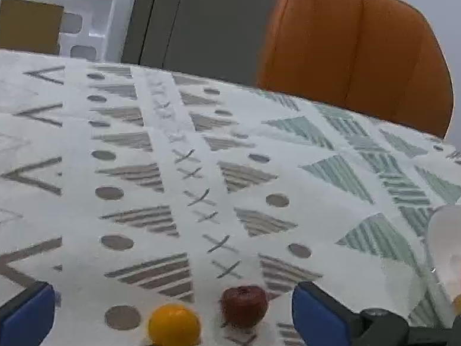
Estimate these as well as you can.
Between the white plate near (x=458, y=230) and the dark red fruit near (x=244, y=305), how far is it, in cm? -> 22.6 cm.
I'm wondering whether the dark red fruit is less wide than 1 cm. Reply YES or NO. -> NO.
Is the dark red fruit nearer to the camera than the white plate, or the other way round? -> The dark red fruit.
